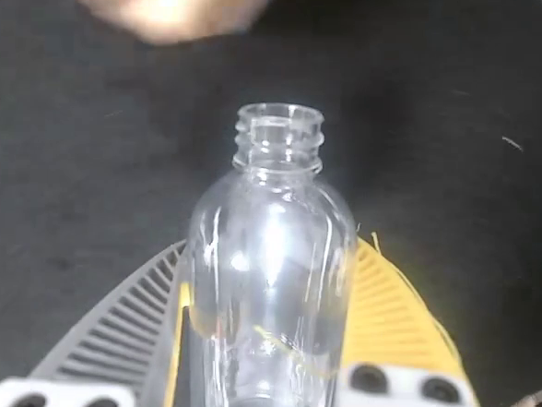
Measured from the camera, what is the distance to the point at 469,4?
0.395 feet

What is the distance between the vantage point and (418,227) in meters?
0.14

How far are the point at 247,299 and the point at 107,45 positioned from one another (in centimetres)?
9.1

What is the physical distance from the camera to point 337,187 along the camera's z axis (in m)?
0.14

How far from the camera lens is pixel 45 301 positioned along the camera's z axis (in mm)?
168

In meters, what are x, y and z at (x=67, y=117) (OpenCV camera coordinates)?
(-0.070, -0.029, 0.141)

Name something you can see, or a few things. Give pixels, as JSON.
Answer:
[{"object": "clear uncapped bottle", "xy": [272, 255]}]

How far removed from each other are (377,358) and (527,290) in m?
0.09

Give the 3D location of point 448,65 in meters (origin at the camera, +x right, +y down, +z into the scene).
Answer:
(0.052, -0.041, 0.126)

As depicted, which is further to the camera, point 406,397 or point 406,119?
point 406,119

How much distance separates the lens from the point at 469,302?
0.494 feet

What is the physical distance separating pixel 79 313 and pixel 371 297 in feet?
0.40

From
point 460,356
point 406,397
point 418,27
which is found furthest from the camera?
point 460,356

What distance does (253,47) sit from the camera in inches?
5.06

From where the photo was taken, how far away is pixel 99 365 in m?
0.08

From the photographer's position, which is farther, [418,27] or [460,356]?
[460,356]

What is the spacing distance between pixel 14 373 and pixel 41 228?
74mm

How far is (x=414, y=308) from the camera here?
0.334 feet
